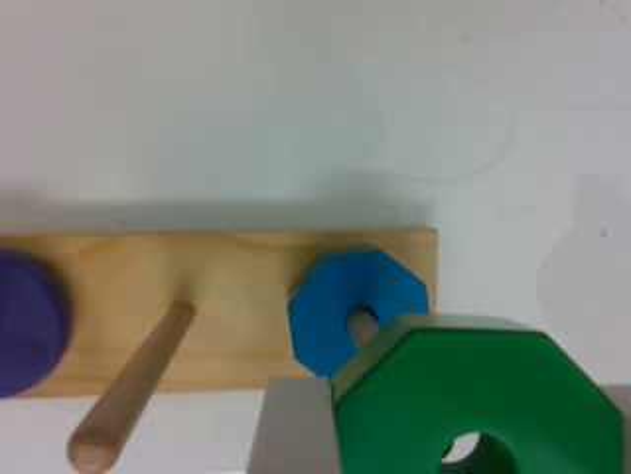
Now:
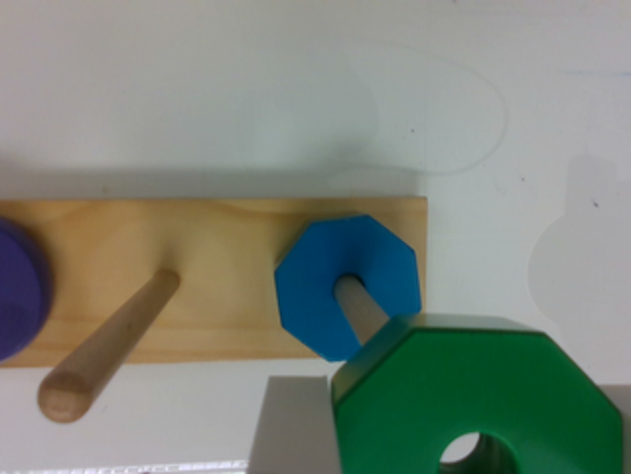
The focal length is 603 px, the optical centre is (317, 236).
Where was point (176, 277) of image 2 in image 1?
[191, 309]
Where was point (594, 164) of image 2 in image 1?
[601, 194]
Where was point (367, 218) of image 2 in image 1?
[378, 252]
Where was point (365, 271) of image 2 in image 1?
[377, 304]
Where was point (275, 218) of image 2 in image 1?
[287, 251]
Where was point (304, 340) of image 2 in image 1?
[317, 372]
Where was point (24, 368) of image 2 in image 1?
[44, 398]
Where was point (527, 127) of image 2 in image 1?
[535, 158]
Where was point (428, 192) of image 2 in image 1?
[437, 220]
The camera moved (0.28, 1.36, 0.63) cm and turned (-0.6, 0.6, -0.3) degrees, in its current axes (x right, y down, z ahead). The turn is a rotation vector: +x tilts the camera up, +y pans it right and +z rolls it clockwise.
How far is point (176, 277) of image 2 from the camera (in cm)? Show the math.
In image 1: (191, 309)
Lens distortion: small
Corrected for the turn = (191, 309) rotated by (0.6, -0.6, 0.3) degrees = (184, 302)
Shift in y = 302 - 277 = 25 px
Pixels from centre = 302 - 236 = 66 px
Depth = (focal length × move down - pixels from centre × move ahead) / shift = (603 × 1.36 - 66 × 0.63) / 25 = (820.08 - 41.58) / 25 = 778.5 / 25 = 31.1 cm
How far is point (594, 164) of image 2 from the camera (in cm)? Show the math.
In image 1: (601, 194)
Lens distortion: small
Corrected for the turn = (601, 194) rotated by (0.6, -0.6, 0.3) degrees = (594, 189)
Shift in y = 189 - 164 = 25 px
Pixels from centre = 189 - 236 = -47 px
Depth = (focal length × move down - pixels from centre × move ahead) / shift = (603 × 1.36 - (-47) × 0.63) / 25 = (820.08 - (-29.61)) / 25 = 849.69 / 25 = 34.0 cm
